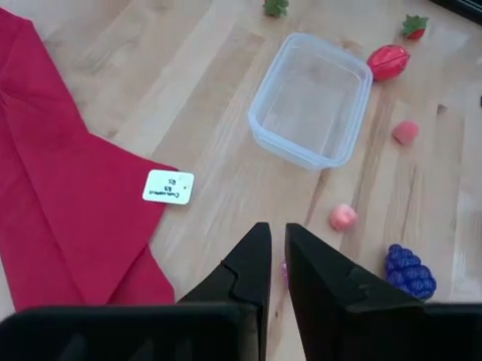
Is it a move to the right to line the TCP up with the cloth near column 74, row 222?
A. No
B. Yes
A

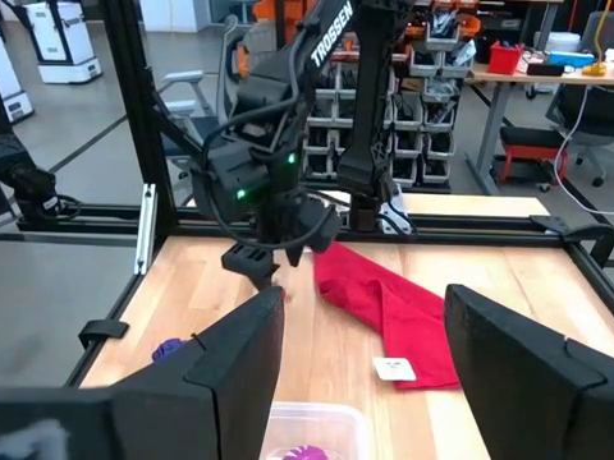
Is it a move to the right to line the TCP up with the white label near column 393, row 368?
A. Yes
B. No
A

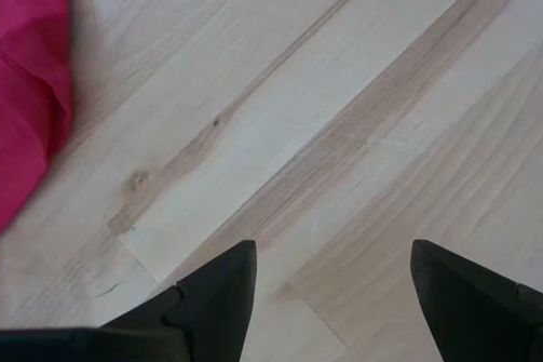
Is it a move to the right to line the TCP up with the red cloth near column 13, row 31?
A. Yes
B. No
B

